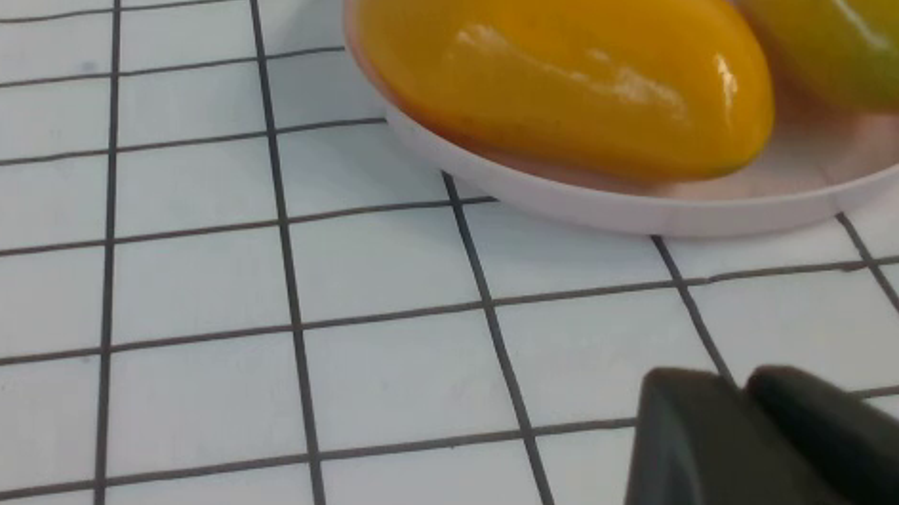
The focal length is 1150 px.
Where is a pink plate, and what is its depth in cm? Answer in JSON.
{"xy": [827, 162], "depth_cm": 31.2}
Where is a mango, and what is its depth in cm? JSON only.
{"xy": [526, 35], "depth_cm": 29.1}
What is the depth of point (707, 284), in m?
0.286
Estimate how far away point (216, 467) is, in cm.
25.7
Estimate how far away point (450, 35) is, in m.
0.298
